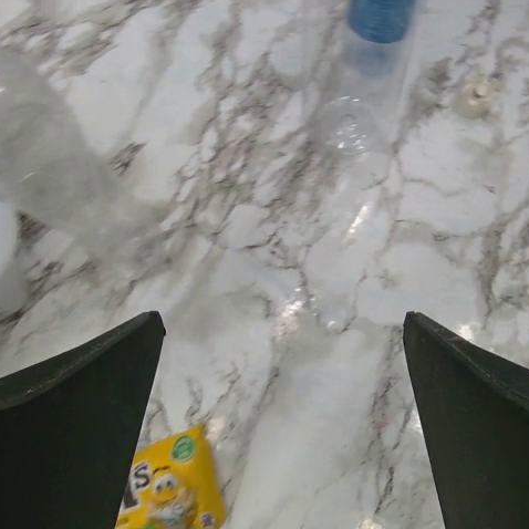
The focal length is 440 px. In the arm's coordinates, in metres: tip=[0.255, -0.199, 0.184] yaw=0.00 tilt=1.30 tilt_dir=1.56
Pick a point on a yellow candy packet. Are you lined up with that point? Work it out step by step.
Yellow candy packet: pixel (172, 493)
Going straight down, the gripper lands at: (282, 395)
Error right in the image ≈ -0.064 m
Error up in the image ≈ -0.059 m
Image right, in the arm's axes = (cos(yaw), sin(yaw)) = (cos(0.00), sin(0.00)) = (1.000, 0.000)
Image up, in the arm's axes = (-sin(yaw), cos(yaw)) = (0.000, 1.000)
Move = error right × image right + error up × image up = -0.064 × (1.000, 0.000) + (-0.059) × (0.000, 1.000) = (-0.064, -0.059) m
Target = tip + move = (0.255, -0.199) + (-0.064, -0.059) = (0.191, -0.258) m
Distance to move = √((-0.064)² + (-0.059)²) = 0.087 m
Lined up (within 0.02 m)? 0.087 ≥ 0.02, so no
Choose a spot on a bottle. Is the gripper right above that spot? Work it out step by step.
Bottle: pixel (14, 141)
Going straight down, the gripper lands at: (282, 395)
Error right in the image ≈ -0.113 m
Error up in the image ≈ 0.080 m
Image right, in the arm's axes = (cos(yaw), sin(yaw)) = (cos(0.00), sin(0.00)) = (1.000, 0.000)
Image up, in the arm's axes = (-sin(yaw), cos(yaw)) = (0.000, 1.000)
Move = error right × image right + error up × image up = -0.113 × (1.000, 0.000) + 0.080 × (0.000, 1.000) = (-0.113, 0.080) m
Target = tip + move = (0.255, -0.199) + (-0.113, 0.080) = (0.142, -0.119) m
Distance to move = √((-0.113)² + 0.080²) = 0.138 m
Lined up (within 0.02 m)? 0.138 ≥ 0.02, so no
